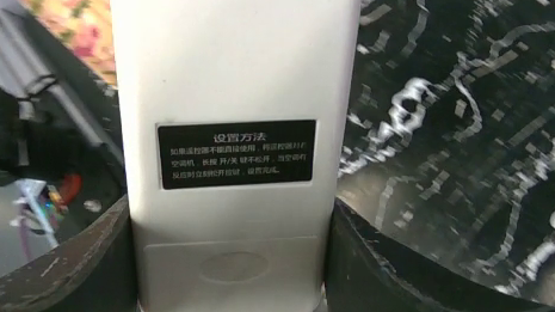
The actual length of the black printed label is close to 4 centimeters.
The camera sees the black printed label at a depth of 11 centimeters.
